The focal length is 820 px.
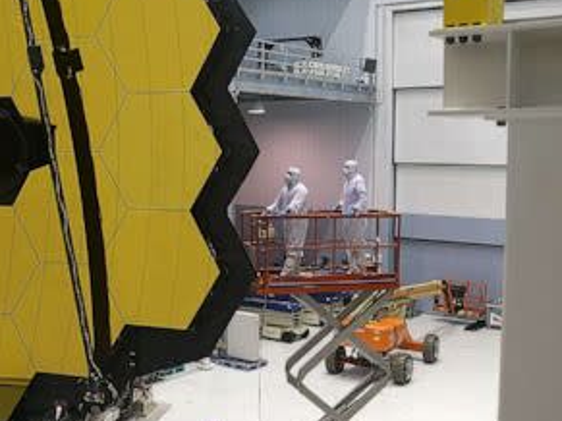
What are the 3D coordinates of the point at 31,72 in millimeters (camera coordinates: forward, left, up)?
(4552, 1427, 795)

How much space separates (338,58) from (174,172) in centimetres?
2118

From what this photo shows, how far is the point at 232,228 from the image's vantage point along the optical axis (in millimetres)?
4397

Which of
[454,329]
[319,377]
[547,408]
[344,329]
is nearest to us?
[547,408]

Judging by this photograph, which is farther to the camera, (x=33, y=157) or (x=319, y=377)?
(x=319, y=377)

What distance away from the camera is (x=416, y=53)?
78.8ft

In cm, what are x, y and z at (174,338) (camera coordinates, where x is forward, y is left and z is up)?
(462, 61, -73)

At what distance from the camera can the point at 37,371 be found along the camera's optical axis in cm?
501

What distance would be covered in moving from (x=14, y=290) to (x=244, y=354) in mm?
13519

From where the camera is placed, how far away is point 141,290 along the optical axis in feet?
15.3

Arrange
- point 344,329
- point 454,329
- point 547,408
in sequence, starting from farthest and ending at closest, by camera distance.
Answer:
point 454,329, point 344,329, point 547,408

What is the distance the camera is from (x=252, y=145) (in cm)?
446

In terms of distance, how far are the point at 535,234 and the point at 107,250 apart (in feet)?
8.45

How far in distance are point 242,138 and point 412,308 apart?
66.7 ft

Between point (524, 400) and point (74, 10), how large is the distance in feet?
11.7

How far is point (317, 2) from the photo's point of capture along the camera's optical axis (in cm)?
2552

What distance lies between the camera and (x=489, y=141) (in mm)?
22920

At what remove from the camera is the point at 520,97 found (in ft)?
17.5

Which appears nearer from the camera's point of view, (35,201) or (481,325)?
(35,201)

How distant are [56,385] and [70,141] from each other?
61.1 inches

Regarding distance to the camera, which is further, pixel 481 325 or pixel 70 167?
pixel 481 325

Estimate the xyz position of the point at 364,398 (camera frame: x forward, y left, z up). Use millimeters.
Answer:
(9653, -936, -2175)

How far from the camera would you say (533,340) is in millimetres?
5184
